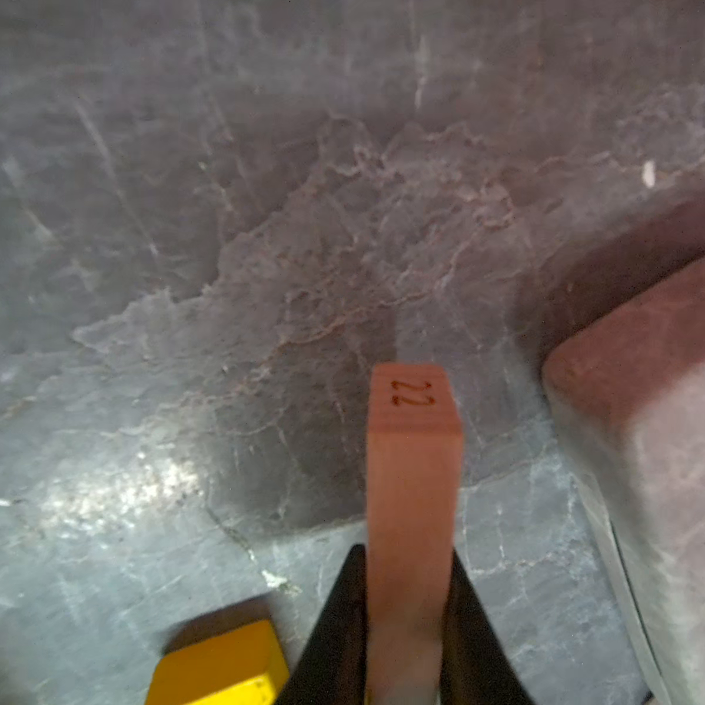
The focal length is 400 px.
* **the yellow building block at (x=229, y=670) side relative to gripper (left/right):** left
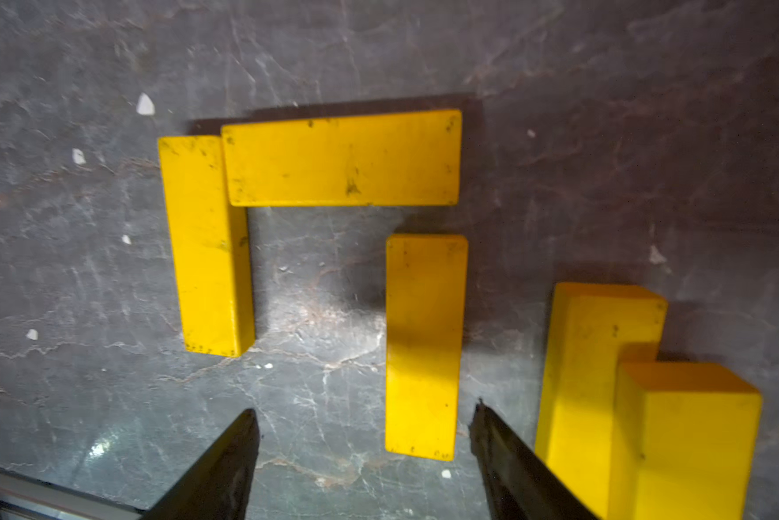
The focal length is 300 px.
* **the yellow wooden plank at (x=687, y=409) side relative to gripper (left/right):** right
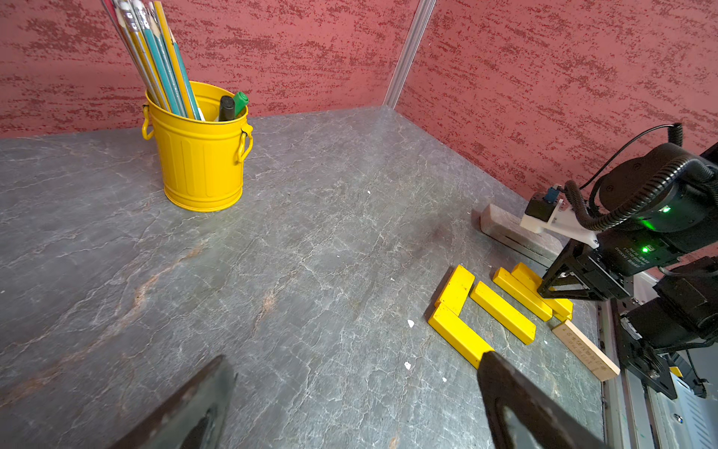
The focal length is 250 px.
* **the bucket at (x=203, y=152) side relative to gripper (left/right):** left
